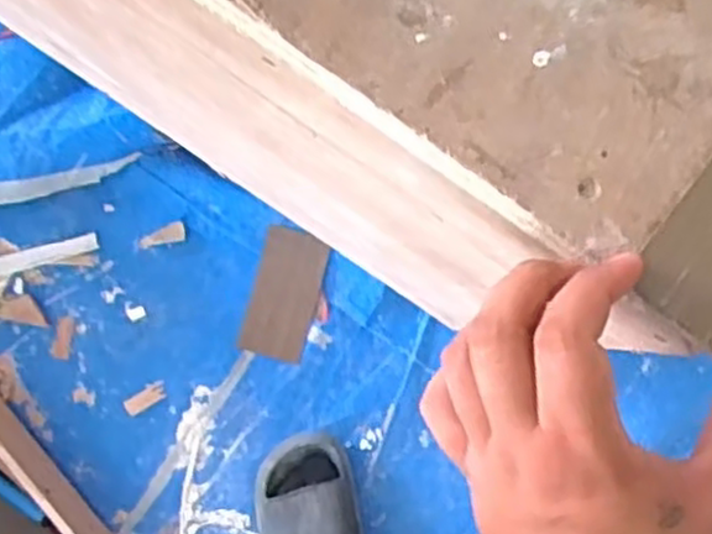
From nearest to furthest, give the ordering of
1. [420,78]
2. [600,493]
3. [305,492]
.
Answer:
[600,493] < [420,78] < [305,492]

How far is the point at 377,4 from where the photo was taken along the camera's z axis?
1.070 ft

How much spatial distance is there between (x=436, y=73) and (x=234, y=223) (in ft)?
2.50

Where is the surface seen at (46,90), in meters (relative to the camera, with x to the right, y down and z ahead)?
(-0.343, -0.193, 1.020)

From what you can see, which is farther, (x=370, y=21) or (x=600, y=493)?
(x=370, y=21)

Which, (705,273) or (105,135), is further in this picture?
(105,135)

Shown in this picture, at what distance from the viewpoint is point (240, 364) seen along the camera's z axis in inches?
42.06

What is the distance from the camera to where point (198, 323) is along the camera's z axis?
3.502 ft

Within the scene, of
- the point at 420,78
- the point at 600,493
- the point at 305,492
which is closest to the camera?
the point at 600,493

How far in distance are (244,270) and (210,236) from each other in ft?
0.18

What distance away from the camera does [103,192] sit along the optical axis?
105.0 cm

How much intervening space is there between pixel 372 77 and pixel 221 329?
777mm

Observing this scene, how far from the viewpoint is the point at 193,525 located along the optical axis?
3.431 ft

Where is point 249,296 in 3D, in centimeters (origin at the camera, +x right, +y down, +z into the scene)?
(-12.7, 3.5, 106.9)

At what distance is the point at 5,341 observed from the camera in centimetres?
103.6

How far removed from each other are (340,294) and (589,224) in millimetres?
759

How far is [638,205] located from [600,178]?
0.02 meters

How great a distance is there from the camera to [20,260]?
3.427 feet

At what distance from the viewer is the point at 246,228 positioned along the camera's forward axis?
1.07 m

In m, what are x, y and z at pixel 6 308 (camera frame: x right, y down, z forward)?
(-0.402, 0.048, 1.039)

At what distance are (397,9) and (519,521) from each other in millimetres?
184

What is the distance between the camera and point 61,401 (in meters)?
1.05

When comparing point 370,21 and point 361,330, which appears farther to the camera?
point 361,330
